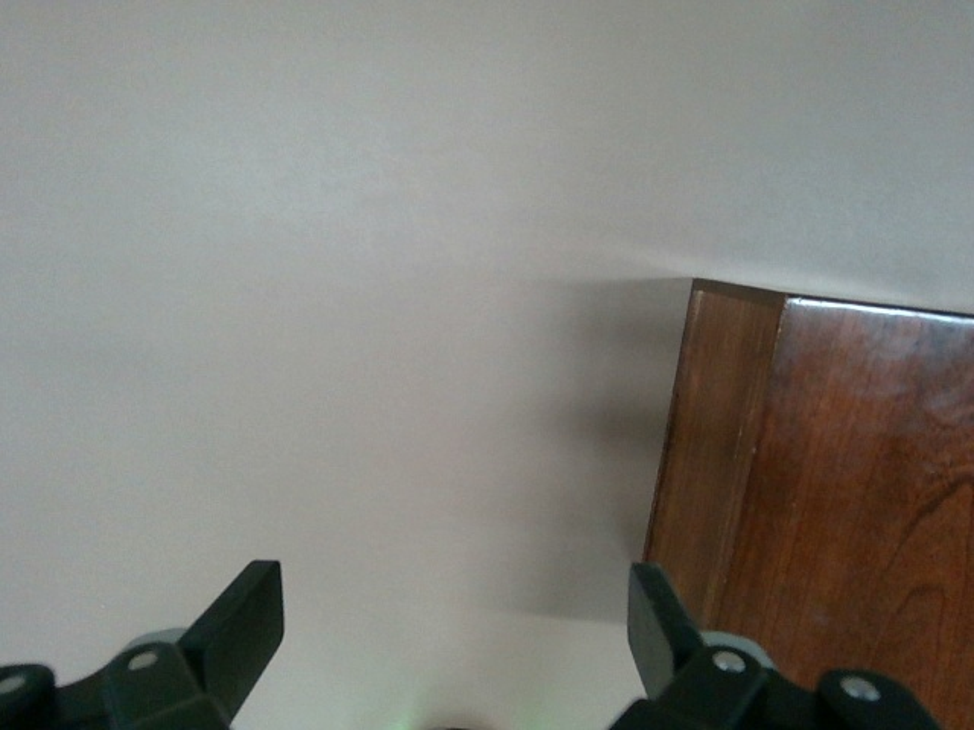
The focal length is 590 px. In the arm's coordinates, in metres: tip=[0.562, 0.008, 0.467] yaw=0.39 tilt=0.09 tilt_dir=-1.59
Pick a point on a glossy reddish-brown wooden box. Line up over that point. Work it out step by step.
Glossy reddish-brown wooden box: at (813, 520)
Going straight down, the gripper lands at: (497, 356)
Error right in the image ≈ 0.238 m
Error up in the image ≈ -0.097 m
Image right, in the arm's axes = (cos(yaw), sin(yaw)) = (cos(0.39), sin(0.39)) = (0.925, 0.380)
Image up, in the arm's axes = (-sin(yaw), cos(yaw)) = (-0.380, 0.925)
Move = error right × image right + error up × image up = 0.238 × (0.925, 0.380) + (-0.097) × (-0.380, 0.925) = (0.257, 0.001) m
Goal = tip + move = (0.562, 0.008) + (0.257, 0.001) = (0.819, 0.009) m
Distance to move = √(0.257² + 0.001²) = 0.257 m
Lined up before the move (within 0.02 m)? 0.257 ≥ 0.02, so no
